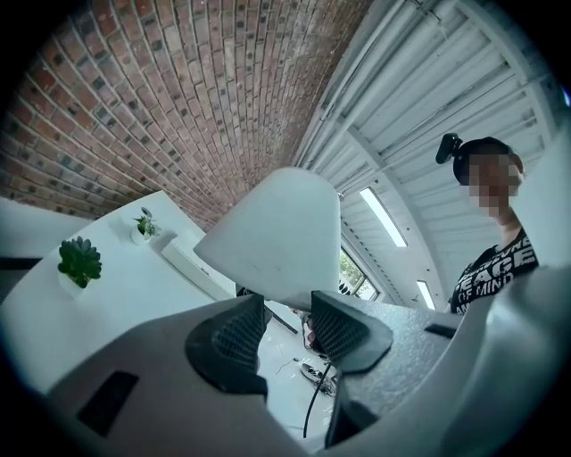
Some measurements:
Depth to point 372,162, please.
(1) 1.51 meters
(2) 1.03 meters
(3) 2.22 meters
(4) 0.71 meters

1

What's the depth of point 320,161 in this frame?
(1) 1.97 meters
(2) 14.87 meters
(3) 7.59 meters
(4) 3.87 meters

1

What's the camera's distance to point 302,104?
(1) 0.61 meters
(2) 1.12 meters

2

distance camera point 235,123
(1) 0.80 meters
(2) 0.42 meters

1

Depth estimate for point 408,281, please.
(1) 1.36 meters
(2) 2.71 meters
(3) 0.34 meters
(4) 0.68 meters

2

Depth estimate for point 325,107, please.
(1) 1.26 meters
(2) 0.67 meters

1

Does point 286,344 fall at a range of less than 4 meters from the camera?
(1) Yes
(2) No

1

